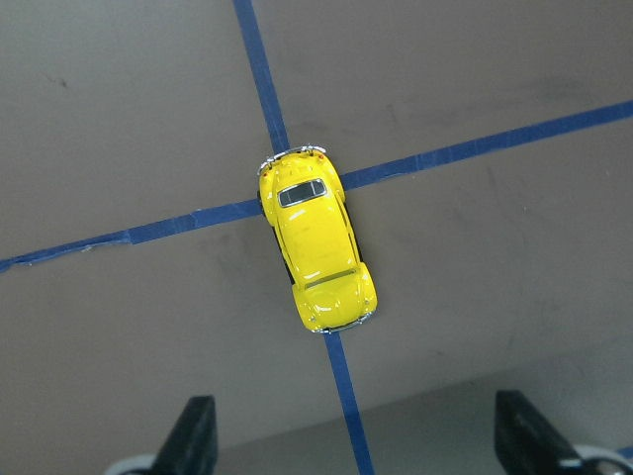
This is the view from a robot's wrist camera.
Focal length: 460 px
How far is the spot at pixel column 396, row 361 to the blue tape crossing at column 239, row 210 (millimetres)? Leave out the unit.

141

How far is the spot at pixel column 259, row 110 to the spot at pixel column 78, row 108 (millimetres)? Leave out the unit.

103

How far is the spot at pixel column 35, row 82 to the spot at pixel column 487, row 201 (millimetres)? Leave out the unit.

274

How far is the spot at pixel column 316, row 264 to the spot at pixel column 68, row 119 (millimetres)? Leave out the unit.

165

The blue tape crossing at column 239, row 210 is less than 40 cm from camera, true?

Yes.

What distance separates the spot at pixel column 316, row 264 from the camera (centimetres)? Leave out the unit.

25

